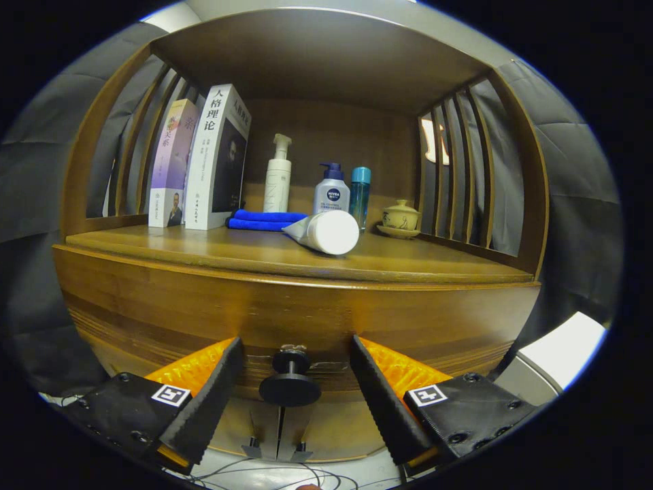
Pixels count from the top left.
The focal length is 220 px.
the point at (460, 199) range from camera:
0.343 metres
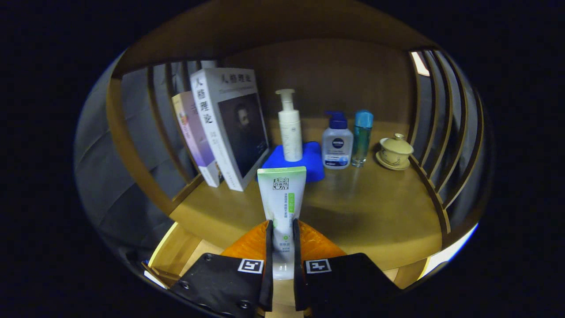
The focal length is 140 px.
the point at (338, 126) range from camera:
0.242 metres
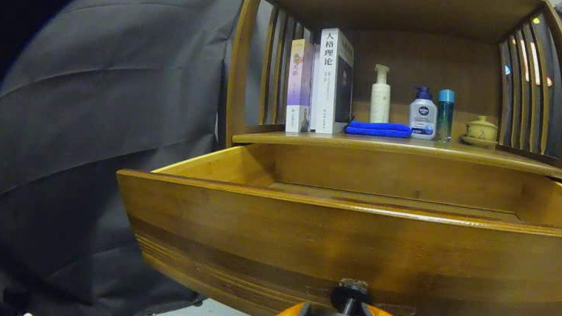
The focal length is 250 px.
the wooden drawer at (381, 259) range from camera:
0.113 metres
